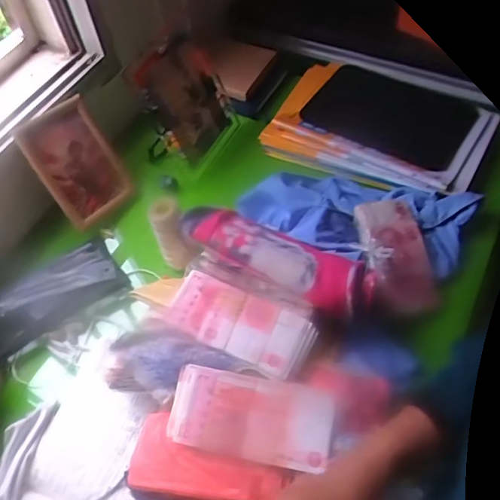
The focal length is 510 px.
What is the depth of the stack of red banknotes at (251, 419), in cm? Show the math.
Edge pixels: (172, 404), (332, 435)
Real size ≈ 18.4 cm
Apparent size = √((332 - 172)² + (435 - 404)²) = 163 px
Depth = focal length × real size / apparent size = 510 × 18.4 / 163 = 57.6 cm
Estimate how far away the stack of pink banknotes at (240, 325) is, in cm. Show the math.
Edge pixels: (178, 289), (308, 355)
Real size ≈ 18.2 cm
Apparent size = √((308 - 178)² + (355 - 289)²) = 146 px
Depth = focal length × real size / apparent size = 510 × 18.2 / 146 = 63.6 cm
